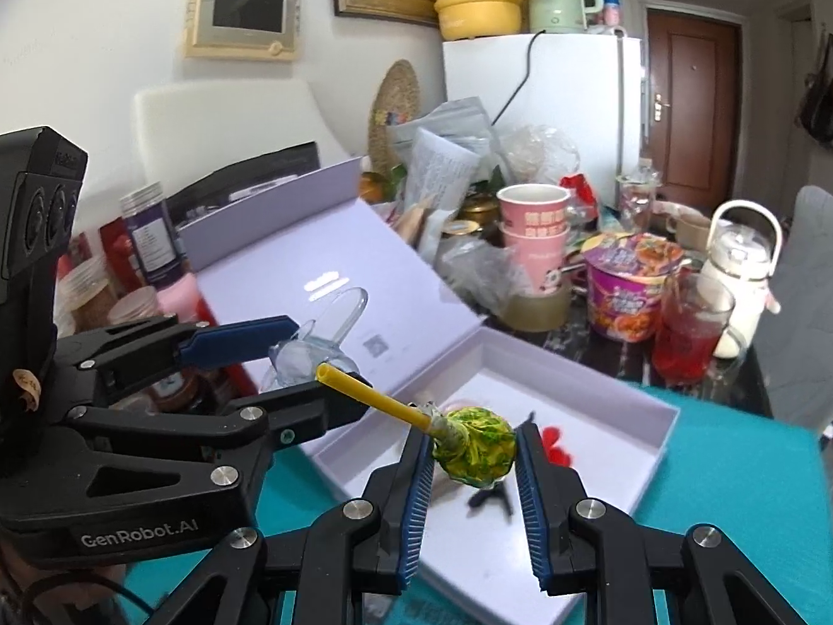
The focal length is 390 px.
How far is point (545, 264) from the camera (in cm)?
46.8
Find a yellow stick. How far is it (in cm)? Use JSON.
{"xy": [330, 375], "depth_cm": 8.8}
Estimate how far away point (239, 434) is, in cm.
8.9
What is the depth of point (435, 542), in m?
0.276
